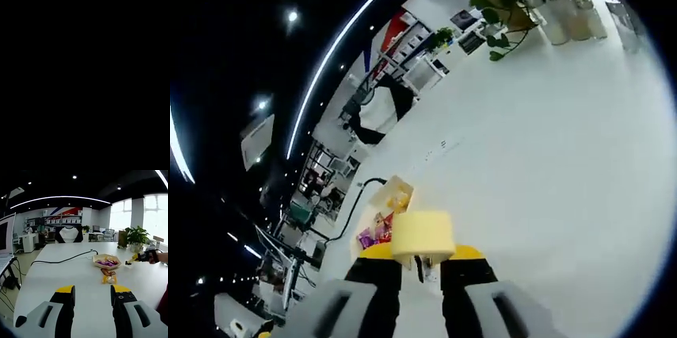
Check whether the point at (x=126, y=202) lies at a greater depth than the point at (x=36, y=233). Yes or no?
no

Which is at a greater distance from the camera, the point at (x=58, y=220) or the white table at (x=84, y=275)?
The point at (x=58, y=220) sits farther back.

For this image, determine the depth of the point at (x=40, y=233).
Depth: 3.37 meters.

What is the depth value of the point at (x=35, y=271)?
The point at (x=35, y=271) sits about 0.38 meters away.

